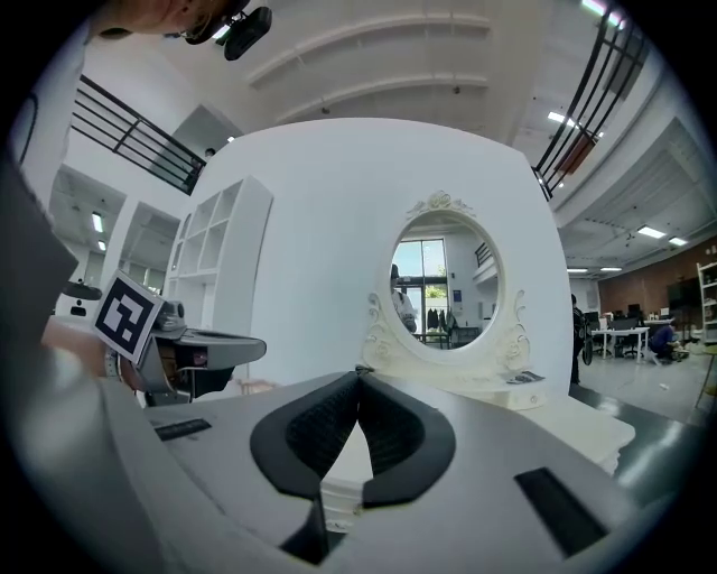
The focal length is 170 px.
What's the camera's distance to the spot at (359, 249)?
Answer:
77.5 centimetres
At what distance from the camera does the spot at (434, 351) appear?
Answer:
56.1 centimetres
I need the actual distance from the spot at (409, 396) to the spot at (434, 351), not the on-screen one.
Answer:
57.2 centimetres
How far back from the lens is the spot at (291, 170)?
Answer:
106.3 centimetres
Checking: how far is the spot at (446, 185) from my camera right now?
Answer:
70.7 centimetres
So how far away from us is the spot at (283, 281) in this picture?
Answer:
87.3 centimetres
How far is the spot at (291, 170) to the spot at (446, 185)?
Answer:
105.7 centimetres
